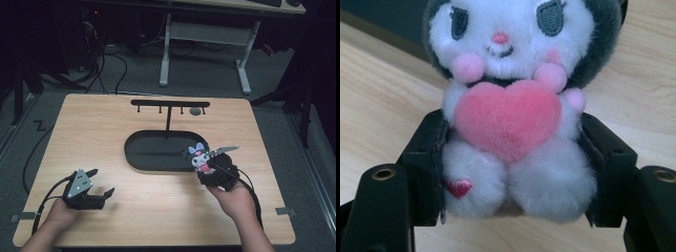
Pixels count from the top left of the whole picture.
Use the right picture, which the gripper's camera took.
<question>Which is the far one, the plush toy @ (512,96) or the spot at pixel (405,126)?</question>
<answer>spot at pixel (405,126)</answer>
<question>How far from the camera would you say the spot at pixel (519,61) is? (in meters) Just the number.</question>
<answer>0.079</answer>
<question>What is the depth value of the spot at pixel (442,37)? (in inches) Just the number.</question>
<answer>3.2</answer>
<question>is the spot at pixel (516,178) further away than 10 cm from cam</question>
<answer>no</answer>
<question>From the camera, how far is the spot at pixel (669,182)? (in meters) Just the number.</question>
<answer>0.072</answer>
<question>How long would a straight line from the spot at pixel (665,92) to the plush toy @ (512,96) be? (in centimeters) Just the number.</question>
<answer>18.1</answer>
